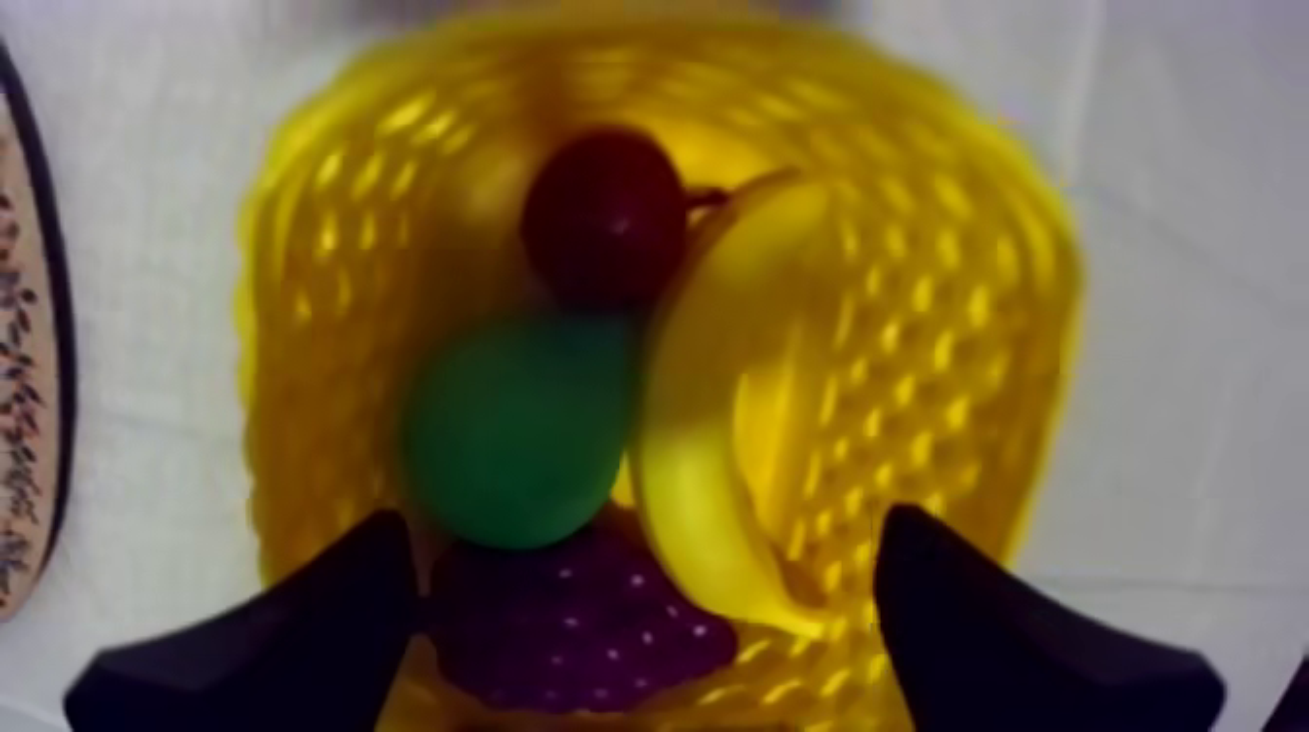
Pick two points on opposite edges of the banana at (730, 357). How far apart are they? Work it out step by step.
Actual size ≈ 12.8 cm
Edge pixels: (730, 205), (732, 618)
Apparent size = √((732 − 730)² + (618 − 205)²) = 413 px
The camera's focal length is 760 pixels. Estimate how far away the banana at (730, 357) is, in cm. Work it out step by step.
Depth = focal length × actual size ÷ apparent size = 760 × 12.8 ÷ 413 = 23.6 cm
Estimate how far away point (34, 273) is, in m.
0.176
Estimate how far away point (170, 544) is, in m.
0.225
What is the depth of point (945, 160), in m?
0.159
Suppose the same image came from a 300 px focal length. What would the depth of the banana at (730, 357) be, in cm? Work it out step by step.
Depth = focal length × actual size ÷ apparent size = 300 × 12.8 ÷ 413 = 9.3 cm
